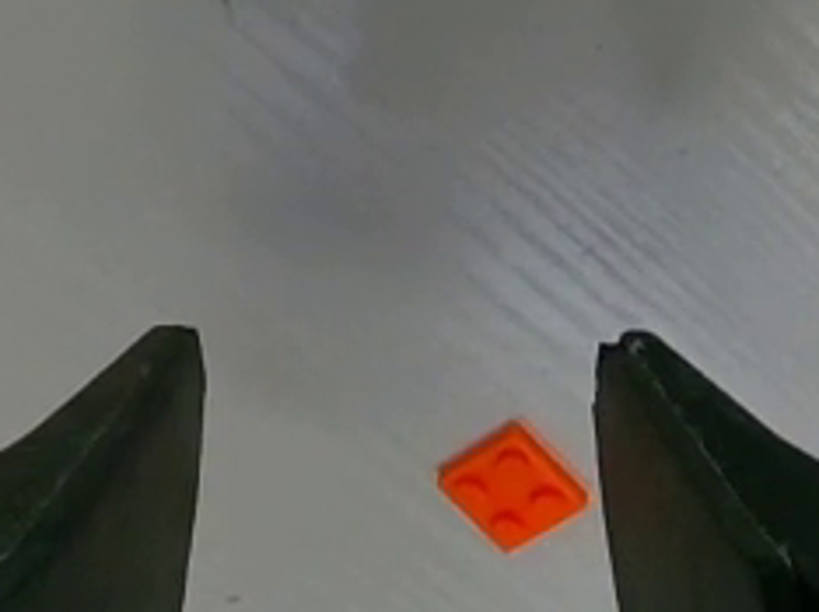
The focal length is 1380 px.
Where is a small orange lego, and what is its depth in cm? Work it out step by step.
Position in the image: (509, 480)
Endpoints: (476, 445), (549, 526)
Size in pixels = sqrt((549 - 476)^2 + (526 - 445)^2) = 109 px
True size: about 1.6 cm
Depth = focal length * true size / size in pixels = 1380 * 1.6 / 109 = 20.3 cm
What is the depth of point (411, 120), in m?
0.18
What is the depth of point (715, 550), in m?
0.09
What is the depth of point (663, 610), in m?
0.11
